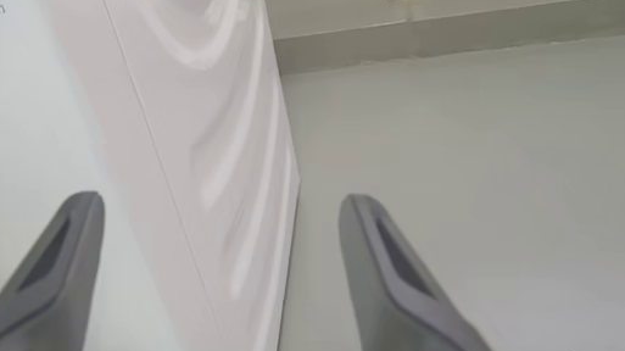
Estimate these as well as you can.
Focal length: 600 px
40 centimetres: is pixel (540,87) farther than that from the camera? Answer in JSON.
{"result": true}

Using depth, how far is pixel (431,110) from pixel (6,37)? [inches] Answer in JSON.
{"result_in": 32.2}

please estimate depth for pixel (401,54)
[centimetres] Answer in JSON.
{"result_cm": 113.5}

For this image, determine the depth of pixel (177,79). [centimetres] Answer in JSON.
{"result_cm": 39.5}

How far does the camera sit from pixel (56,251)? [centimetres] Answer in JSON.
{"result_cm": 8.8}

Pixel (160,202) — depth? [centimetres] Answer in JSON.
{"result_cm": 35.5}

